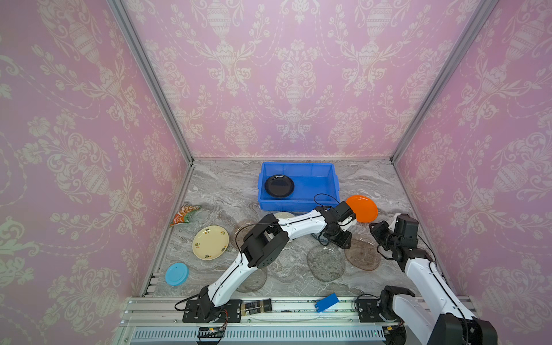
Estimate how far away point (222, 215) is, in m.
1.010
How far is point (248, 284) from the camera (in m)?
0.815
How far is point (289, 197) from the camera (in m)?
1.073
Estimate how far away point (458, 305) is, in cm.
44.9
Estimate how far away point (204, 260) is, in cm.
87.4
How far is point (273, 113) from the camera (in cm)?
104.5
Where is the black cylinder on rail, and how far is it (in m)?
(264, 305), 0.737 m
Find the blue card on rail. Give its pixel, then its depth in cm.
(322, 304), 75.0 cm
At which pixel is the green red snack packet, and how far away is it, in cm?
(185, 213), 98.0 cm
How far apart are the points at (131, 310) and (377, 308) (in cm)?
88.2
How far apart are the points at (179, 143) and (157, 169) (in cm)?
23.3
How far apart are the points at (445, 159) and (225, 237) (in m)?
0.993
